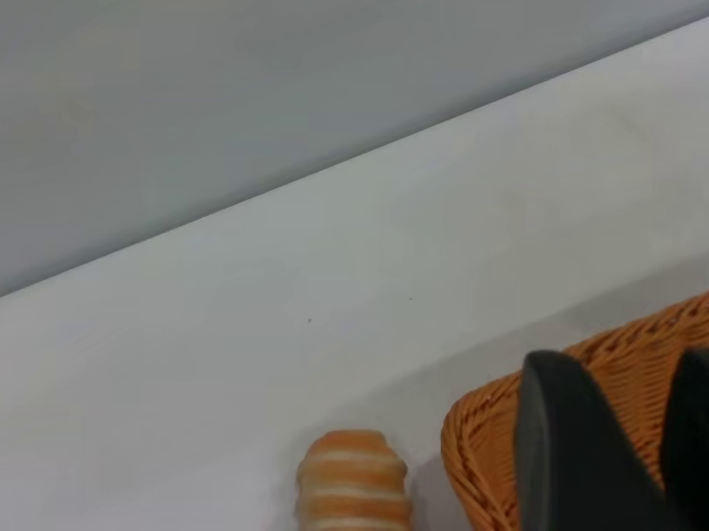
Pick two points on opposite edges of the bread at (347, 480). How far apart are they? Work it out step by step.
Actual size ≈ 6.0 cm
Opposite edges: (297, 480), (404, 480)
Size in pixels = 404 − 297 = 107 px
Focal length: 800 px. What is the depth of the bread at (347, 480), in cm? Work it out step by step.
Depth = focal length × actual size ÷ size in pixels = 800 × 6.0 ÷ 107 = 44.9 cm
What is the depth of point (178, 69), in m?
0.532
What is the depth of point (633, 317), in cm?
54.2
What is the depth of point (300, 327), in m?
0.546
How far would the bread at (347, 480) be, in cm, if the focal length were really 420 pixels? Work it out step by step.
Depth = focal length × actual size ÷ size in pixels = 420 × 6.0 ÷ 107 = 23.6 cm
